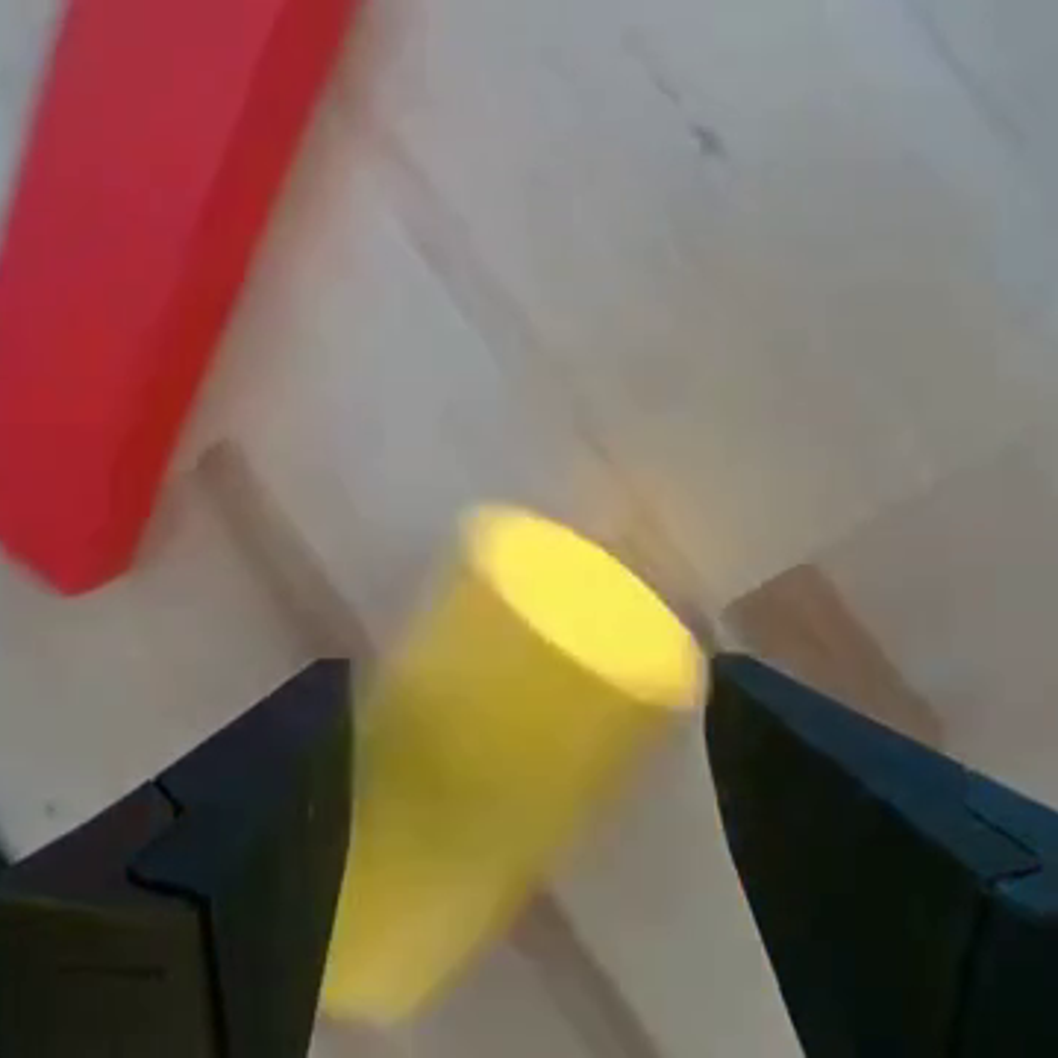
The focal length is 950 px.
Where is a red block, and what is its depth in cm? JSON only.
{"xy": [186, 77], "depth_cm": 10.8}
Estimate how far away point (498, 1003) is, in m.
0.143
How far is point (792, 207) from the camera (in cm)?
10.2
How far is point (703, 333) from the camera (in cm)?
10.8
